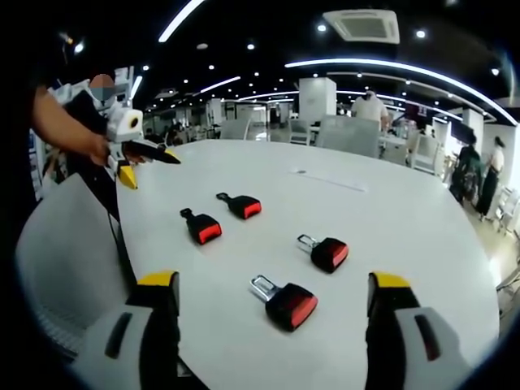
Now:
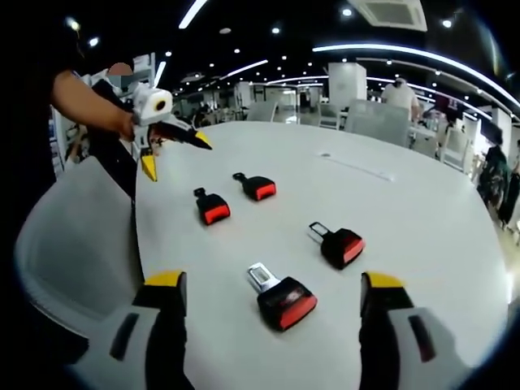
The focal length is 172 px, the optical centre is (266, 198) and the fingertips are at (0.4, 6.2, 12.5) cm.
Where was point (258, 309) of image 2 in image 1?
[266, 315]
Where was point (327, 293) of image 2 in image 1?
[323, 294]
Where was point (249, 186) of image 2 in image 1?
[235, 205]
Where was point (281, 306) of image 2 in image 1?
[290, 308]
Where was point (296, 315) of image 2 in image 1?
[302, 315]
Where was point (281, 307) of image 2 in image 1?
[290, 308]
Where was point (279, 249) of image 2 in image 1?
[273, 261]
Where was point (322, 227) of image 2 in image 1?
[308, 238]
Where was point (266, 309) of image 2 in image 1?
[276, 313]
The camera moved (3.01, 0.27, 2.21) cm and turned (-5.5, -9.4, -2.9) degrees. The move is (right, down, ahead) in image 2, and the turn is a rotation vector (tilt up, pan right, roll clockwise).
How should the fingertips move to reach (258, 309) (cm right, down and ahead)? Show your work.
In image 1: (266, 315)
Lens distortion: significant, but it mostly cancels in the depth
With the camera's turn undone = (266, 315) rotated by (5.5, 9.4, 2.9) degrees = (288, 294)
Shift in x = 288 − 258 = 30 px
Pixels from centre = 288 − 266 = 22 px
Depth = (focal length × move right − pixels from centre × move ahead) / shift = (172 × 3.01 − 22 × 2.21) / 30 = (517.72 − 48.62) / 30 = 469.1 / 30 = 15.6 cm
Right of the camera ≈ -0.8 cm
Down from the camera ≈ 11.8 cm
From the fingertips = (right, down, depth) − fingertips = (-0.8, 11.8, 15.6) − (0.4, 6.2, 12.5) = (-1.2, 5.6, 3.1) cm
Between the fingers? no
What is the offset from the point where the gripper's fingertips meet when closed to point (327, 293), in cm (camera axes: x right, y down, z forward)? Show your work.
In image 1: (323, 294)
Lens distortion: significant, but it mostly cancels in the depth
With the camera's turn undone = (323, 294) rotated by (5.5, 9.4, 2.9) degrees = (348, 282)
Shift in x = 348 − 327 = 21 px
Pixels from centre = 348 − 266 = 82 px
Depth = (focal length × move right − pixels from centre × move ahead) / shift = (172 × 3.01 − 82 × 2.21) / 21 = (517.72 − 181.22) / 21 = 336.5 / 21 = 16.0 cm
Right of the camera ≈ 6.8 cm
Down from the camera ≈ 10.4 cm
From the fingertips = (right, down, depth) − fingertips = (6.8, 10.4, 16.0) − (0.4, 6.2, 12.5) = (6.4, 4.2, 3.5) cm
Between the fingers? no
